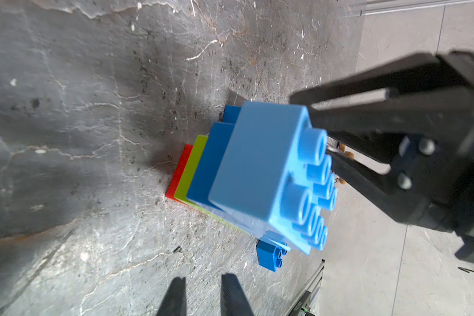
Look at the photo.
Q1. How much farther forward along the tool axis is the small blue square lego at (270, 253) than the fingertips?
A1. 5.0 inches

Q2. To grab the small blue square lego at (270, 253), do I steer left or right?
A2. right

